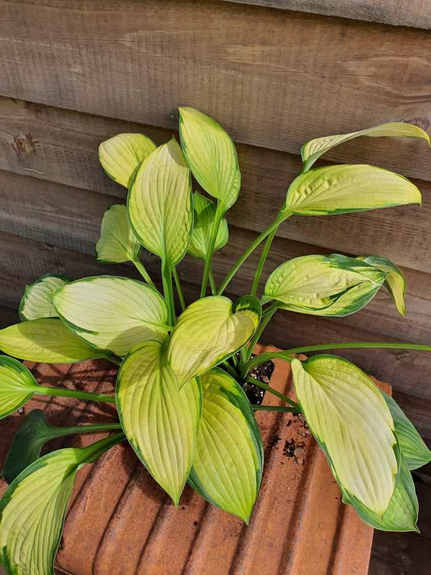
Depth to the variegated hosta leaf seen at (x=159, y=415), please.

Around 0.533 metres

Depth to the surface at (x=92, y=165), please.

Around 0.754 metres

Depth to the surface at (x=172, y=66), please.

Around 0.637 metres

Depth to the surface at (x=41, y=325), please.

Around 0.634 metres

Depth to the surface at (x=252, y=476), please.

Around 0.532 metres

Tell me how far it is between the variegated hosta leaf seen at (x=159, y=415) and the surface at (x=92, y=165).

Around 0.369 metres

